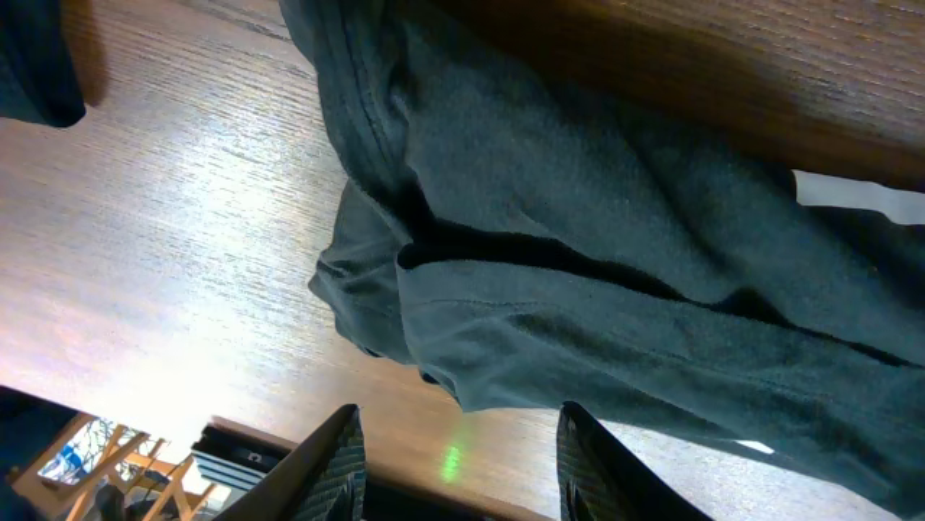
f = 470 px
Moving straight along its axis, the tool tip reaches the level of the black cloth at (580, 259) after 6.0 centimeters.
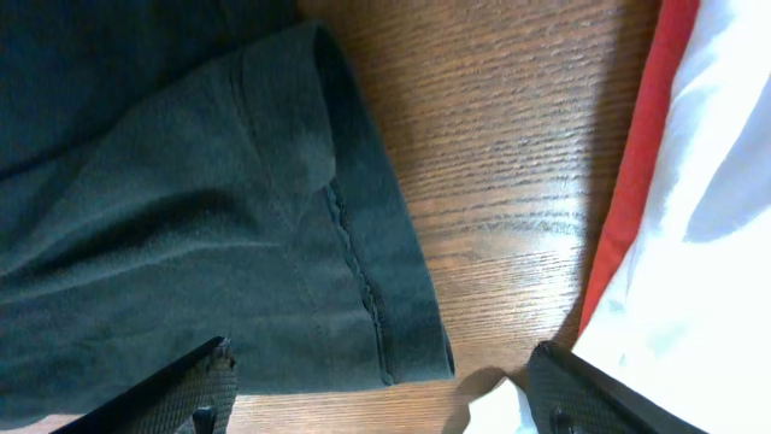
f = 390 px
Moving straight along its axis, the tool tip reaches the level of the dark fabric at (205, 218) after 4.8 centimeters.
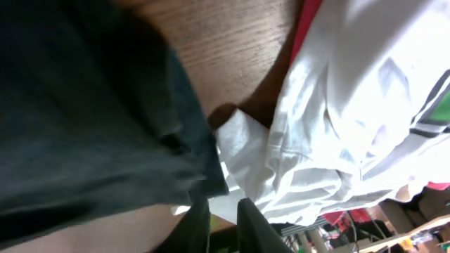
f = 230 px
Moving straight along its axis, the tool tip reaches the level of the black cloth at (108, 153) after 2.5 centimeters.
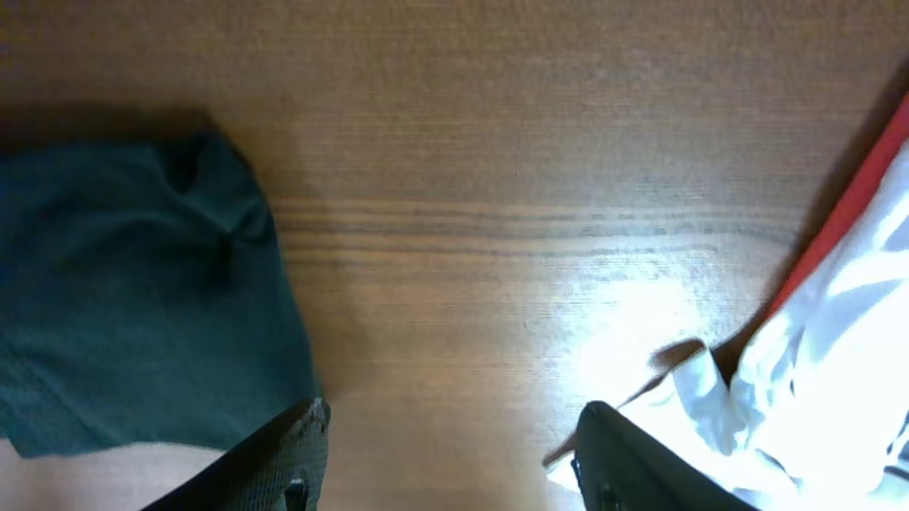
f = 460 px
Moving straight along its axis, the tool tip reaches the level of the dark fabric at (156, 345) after 12.9 centimeters.
